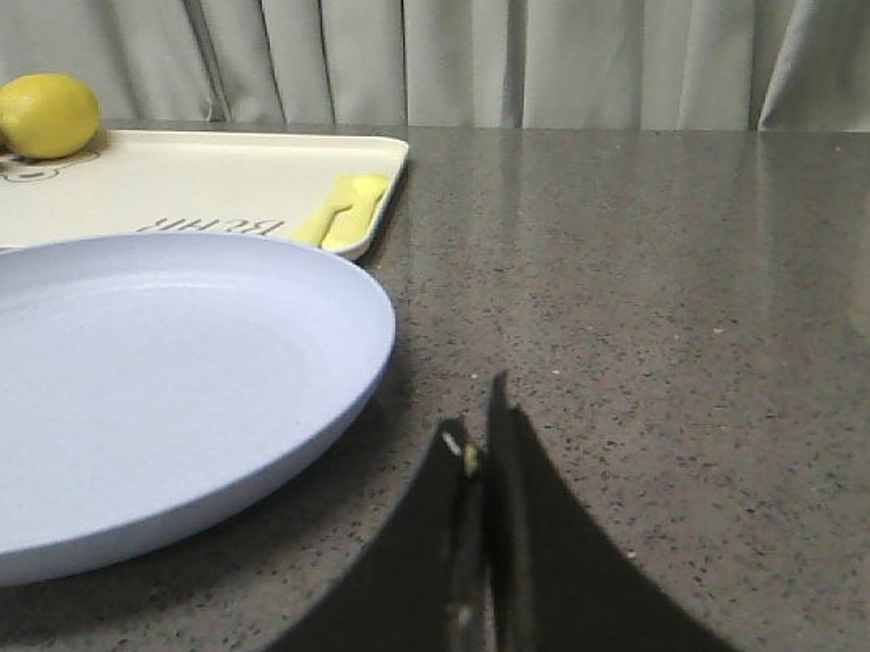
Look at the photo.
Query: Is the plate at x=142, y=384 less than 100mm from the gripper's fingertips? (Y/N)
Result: N
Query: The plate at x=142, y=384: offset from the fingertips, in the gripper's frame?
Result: left: 136mm, down: 87mm, forward: 181mm
